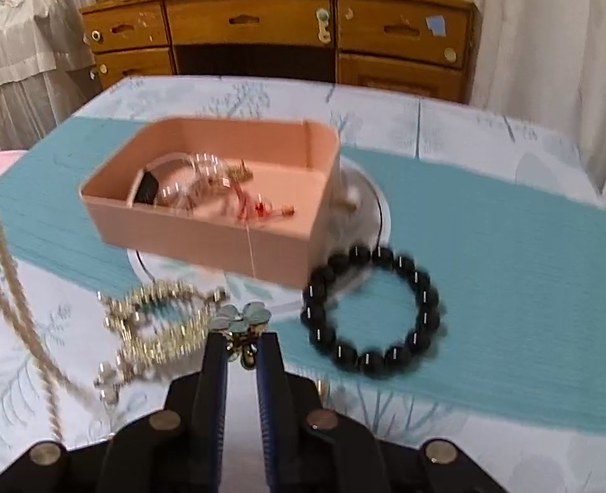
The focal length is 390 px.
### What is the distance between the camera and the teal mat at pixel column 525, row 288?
9.6 inches

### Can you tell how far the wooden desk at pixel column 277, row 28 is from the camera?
35.9 inches

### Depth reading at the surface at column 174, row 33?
38.7 inches

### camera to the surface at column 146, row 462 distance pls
2.5 inches

